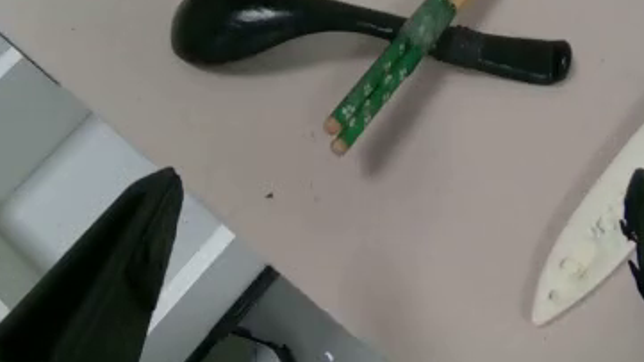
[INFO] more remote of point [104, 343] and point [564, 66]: point [564, 66]
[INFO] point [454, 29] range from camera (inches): 9
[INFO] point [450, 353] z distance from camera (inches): 8
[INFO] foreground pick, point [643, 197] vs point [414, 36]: point [643, 197]
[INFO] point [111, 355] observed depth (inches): 4
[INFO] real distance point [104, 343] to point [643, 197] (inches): 4
